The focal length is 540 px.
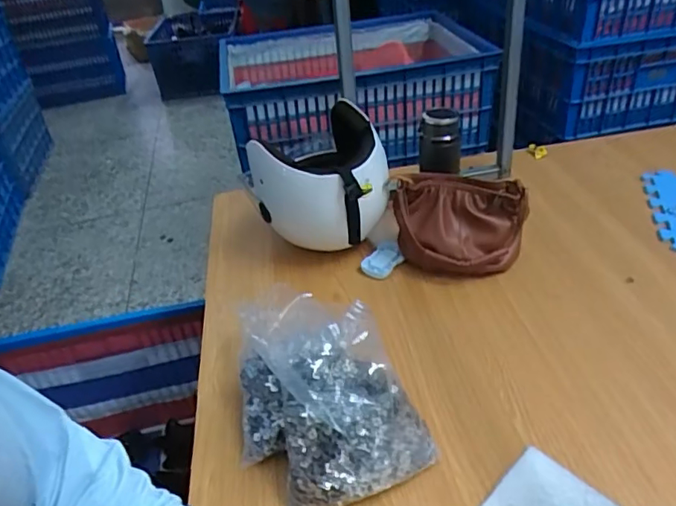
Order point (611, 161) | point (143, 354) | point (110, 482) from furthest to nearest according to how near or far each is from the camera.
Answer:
point (143, 354)
point (611, 161)
point (110, 482)

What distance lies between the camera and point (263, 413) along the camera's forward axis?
664 mm

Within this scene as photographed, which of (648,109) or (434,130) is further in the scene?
(648,109)

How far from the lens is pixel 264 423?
0.657 m

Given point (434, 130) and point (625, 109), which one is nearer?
point (434, 130)

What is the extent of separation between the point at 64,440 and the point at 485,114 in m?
1.548

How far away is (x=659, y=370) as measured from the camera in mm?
728

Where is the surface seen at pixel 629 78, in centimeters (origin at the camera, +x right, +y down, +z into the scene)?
(84.7, -50.7, 156.6)

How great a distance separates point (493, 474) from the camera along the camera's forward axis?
62.7 cm

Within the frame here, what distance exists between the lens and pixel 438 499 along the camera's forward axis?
1.993 ft

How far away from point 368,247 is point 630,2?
1.082m

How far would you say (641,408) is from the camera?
2.250ft

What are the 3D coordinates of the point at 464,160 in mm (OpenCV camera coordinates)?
(293, -214, 1244)

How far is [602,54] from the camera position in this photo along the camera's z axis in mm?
1475

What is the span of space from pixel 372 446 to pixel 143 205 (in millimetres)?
2297

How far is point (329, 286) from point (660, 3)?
126.7 cm

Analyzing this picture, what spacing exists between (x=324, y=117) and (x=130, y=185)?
1569 mm

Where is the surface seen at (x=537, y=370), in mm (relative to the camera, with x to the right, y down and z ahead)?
(277, 163, 749)

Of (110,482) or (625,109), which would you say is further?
(625,109)

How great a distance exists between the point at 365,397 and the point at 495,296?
37.6 cm

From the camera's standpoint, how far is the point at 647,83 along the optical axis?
1.582m

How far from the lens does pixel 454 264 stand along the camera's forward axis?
0.888 metres

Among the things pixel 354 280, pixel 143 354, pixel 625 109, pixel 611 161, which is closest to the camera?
pixel 354 280
